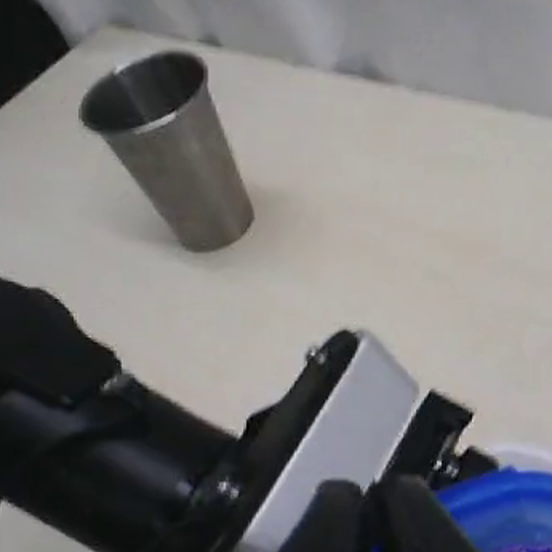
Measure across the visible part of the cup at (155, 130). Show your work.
Real size ≈ 13.5 cm
Edges: (133, 63), (195, 250)
Apparent size = sqrt((195 - 133)^2 + (250 - 63)^2) = 197 px
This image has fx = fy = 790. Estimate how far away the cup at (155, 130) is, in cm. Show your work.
Distance from the camera = focal length * real size / apparent size = 790 * 13.5 / 197 = 54.1 cm
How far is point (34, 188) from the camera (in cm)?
70.5
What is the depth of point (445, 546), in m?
0.09
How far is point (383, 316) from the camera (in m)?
0.52
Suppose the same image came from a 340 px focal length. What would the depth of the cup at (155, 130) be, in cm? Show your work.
Distance from the camera = focal length * real size / apparent size = 340 * 13.5 / 197 = 23.3 cm
